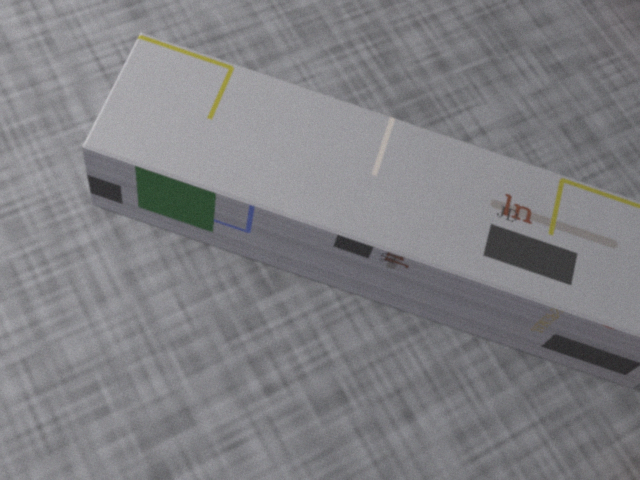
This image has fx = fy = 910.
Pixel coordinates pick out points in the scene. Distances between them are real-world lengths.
The Euclidean distance from the point at (x=311, y=241) to the point at (x=318, y=148) measures 2.8 cm.
Measured from the camera, the point at (x=440, y=447) is 27.9 cm away.
The depth gap between the point at (x=191, y=83) and the farther point at (x=376, y=103) is 5.2 cm.
The depth at the point at (x=527, y=318) is 27.5 cm.
The depth at the point at (x=311, y=241) is 27.3 cm.
The range from the camera to the point at (x=318, y=148) is 27.5 cm.
Along the camera's viewing axis, the point at (x=595, y=445) is 28.7 cm out.
